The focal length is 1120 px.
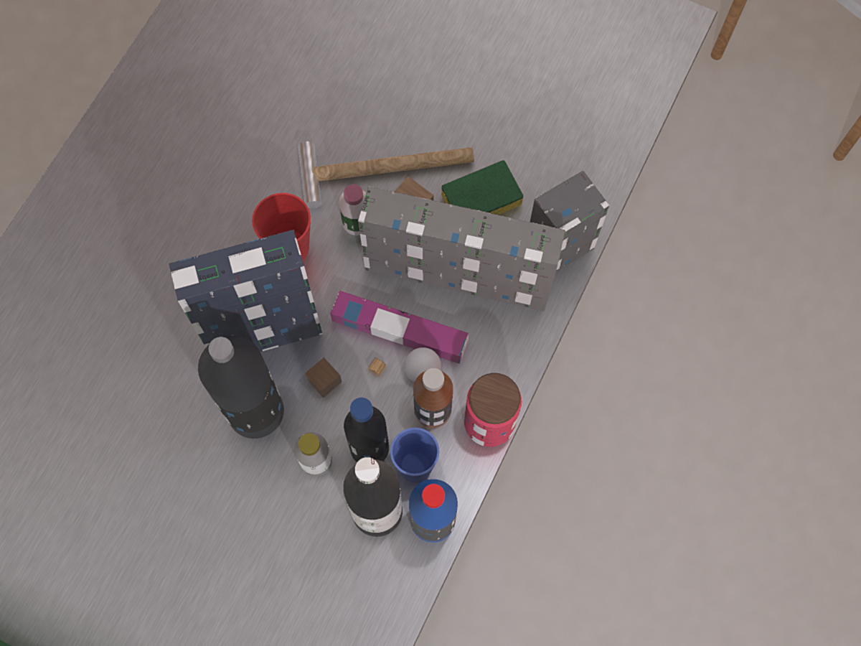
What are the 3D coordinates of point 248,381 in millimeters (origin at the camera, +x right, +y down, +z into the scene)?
(-242, 78, 1485)

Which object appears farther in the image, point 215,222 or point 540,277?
point 215,222

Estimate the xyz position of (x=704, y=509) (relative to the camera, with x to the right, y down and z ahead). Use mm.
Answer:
(577, 391, 2346)

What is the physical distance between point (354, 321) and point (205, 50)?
580mm

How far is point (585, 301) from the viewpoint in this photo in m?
2.50

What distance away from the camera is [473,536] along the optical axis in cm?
232.6

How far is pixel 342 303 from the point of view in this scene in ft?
5.73

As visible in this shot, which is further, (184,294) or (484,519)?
(484,519)

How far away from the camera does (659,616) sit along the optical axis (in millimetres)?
2273

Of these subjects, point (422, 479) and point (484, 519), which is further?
point (484, 519)

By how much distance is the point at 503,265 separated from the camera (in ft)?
5.41

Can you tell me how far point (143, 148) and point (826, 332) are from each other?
1.52 metres

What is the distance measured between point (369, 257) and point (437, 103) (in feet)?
1.09

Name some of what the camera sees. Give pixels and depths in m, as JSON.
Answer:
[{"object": "jar", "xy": [492, 409], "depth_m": 1.577}, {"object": "block", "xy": [377, 367], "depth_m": 1.728}]

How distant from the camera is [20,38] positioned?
272.5cm

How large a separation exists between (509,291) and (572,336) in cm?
76.3

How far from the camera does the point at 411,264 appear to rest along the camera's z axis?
173.1 centimetres

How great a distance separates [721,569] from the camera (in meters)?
2.31
